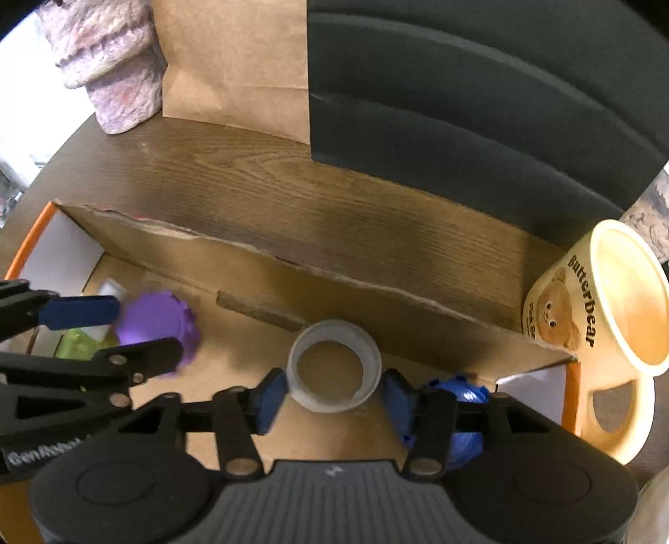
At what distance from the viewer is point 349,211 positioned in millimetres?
222

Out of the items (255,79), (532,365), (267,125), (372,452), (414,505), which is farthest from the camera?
(267,125)

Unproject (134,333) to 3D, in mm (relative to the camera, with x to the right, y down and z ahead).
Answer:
(-122, 19, 160)

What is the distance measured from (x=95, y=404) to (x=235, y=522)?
6.8 centimetres

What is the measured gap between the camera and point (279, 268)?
127 millimetres

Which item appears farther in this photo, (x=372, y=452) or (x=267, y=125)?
(x=267, y=125)

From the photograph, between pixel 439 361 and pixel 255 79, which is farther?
pixel 255 79

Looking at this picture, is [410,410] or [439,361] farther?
[439,361]

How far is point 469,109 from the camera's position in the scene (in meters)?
0.155

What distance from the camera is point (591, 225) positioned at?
17.7 centimetres

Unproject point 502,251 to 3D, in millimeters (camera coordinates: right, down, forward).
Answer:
(126, -38, 209)

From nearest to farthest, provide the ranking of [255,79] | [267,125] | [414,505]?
1. [414,505]
2. [255,79]
3. [267,125]

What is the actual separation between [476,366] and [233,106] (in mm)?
292

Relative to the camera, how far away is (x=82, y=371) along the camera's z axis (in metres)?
0.081

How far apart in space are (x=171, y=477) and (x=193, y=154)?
28.8 cm

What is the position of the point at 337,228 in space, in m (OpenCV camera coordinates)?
(0.001, -0.051, 0.215)

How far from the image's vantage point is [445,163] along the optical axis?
7.90 inches

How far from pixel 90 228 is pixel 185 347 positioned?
4.75 inches

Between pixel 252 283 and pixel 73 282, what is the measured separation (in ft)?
0.529

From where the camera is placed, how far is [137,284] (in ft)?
0.635

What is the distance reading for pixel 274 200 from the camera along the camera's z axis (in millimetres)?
226

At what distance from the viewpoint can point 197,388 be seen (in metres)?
0.168

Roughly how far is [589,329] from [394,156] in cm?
17.8
